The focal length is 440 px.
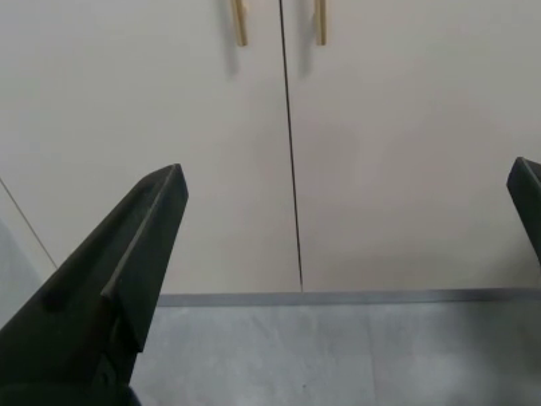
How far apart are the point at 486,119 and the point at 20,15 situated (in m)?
0.519

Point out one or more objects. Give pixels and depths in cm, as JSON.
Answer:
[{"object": "cupboard doors", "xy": [427, 109], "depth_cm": 48.8}]

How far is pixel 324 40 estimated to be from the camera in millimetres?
423

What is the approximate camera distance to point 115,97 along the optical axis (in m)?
0.516

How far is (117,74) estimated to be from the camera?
1.631ft

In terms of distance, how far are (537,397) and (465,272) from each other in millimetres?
239

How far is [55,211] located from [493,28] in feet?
1.990

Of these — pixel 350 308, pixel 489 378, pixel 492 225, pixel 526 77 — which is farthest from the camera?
pixel 350 308

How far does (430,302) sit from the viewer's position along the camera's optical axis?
0.797 m

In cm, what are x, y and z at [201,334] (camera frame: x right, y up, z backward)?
(-12.2, -23.7, -80.6)

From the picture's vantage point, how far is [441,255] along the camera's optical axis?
64.7 centimetres

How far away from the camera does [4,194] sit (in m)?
0.634

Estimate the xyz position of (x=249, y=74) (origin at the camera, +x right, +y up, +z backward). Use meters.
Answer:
(-0.022, 0.141, -0.482)

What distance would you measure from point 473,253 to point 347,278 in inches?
7.86

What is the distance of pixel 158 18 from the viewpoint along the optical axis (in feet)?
1.482

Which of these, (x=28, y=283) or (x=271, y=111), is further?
(x=28, y=283)

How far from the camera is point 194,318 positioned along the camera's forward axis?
0.831m

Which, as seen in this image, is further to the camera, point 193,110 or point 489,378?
point 489,378
